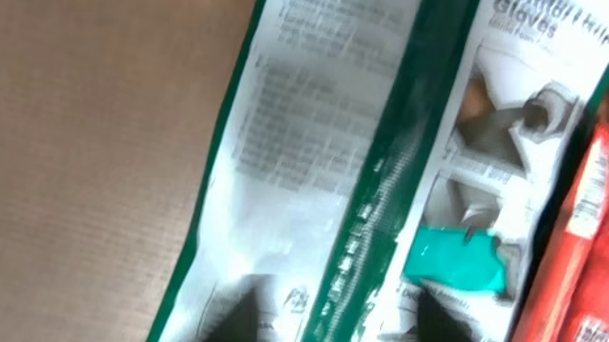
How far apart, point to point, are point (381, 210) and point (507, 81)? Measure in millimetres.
The distance is about 62 mm.
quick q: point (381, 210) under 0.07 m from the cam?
No.
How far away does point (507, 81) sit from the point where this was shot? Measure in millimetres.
140 mm.
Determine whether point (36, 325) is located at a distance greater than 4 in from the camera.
Yes.
